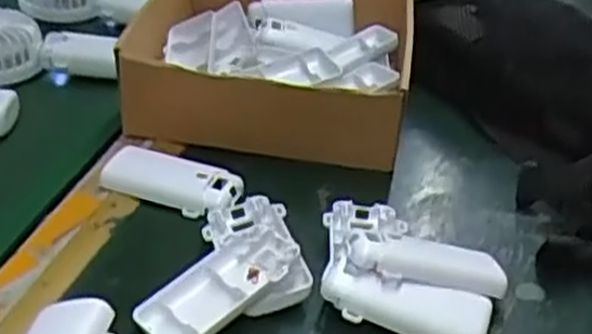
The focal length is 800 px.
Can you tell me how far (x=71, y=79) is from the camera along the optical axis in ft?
2.44

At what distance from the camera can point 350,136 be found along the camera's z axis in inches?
23.28

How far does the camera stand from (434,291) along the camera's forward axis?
1.483ft

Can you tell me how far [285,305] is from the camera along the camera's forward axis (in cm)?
45.9

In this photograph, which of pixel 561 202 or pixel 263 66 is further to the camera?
pixel 263 66

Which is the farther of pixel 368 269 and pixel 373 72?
pixel 373 72

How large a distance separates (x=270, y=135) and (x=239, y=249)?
5.56 inches

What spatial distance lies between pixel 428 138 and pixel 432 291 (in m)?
0.21

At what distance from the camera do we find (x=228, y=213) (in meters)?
0.53

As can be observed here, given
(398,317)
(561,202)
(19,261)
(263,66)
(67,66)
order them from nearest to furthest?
(398,317) → (19,261) → (561,202) → (263,66) → (67,66)

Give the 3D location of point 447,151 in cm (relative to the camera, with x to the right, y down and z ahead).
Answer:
(11.9, -1.2, 63.0)

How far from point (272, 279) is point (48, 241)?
159 mm

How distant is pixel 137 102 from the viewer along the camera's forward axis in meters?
0.60

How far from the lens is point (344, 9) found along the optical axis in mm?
748

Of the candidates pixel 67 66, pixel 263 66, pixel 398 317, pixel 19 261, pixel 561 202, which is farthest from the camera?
pixel 67 66

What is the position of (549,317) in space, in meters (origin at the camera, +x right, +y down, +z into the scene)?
(0.148, 0.088, 0.468)

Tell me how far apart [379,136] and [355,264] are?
16.1cm

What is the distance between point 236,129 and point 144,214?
98 mm

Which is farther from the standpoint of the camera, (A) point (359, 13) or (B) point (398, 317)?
(A) point (359, 13)

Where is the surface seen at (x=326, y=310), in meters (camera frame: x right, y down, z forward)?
(0.018, 0.083, 0.460)

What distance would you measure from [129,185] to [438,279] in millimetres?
227

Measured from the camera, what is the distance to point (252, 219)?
1.745 feet

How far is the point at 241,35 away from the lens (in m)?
0.68
